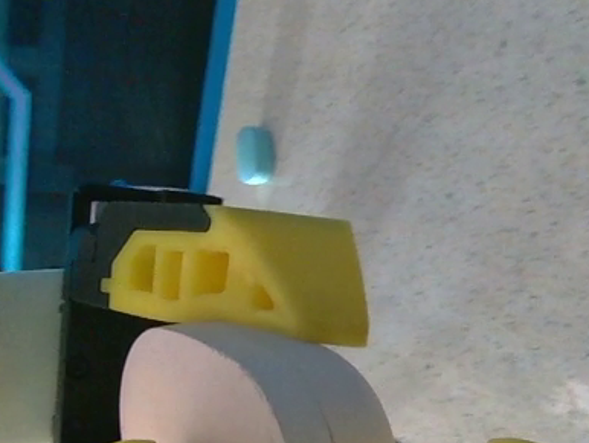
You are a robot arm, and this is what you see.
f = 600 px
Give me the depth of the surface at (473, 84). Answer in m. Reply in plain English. The camera is separated from the surface at (473, 84) by 0.403 meters.
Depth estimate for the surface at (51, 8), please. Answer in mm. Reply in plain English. From where the picture was taken, the surface at (51, 8) is about 672 millimeters away.
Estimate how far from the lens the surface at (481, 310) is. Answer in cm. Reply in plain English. Measured from the camera, the surface at (481, 310) is 39.1 centimeters away.
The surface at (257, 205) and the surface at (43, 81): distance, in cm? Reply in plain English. Measured in 3D, the distance from the surface at (257, 205) to the surface at (43, 81) is 28.6 centimeters.
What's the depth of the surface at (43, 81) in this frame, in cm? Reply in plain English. The range from the camera to the surface at (43, 81) is 68.9 centimeters.
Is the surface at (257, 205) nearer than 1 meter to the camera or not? Yep.
